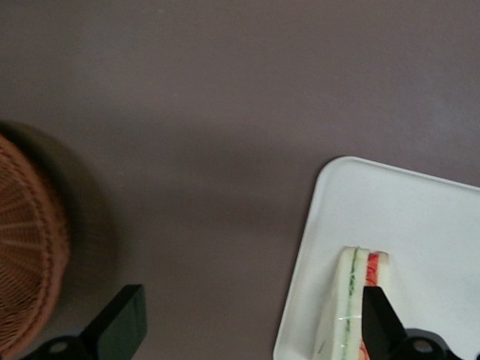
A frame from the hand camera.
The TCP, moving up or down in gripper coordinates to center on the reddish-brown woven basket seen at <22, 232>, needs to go 0.06 meters down.
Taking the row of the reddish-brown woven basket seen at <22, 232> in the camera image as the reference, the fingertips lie below it.
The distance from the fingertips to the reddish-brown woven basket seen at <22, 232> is 0.39 meters.
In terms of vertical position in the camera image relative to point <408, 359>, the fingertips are further up.
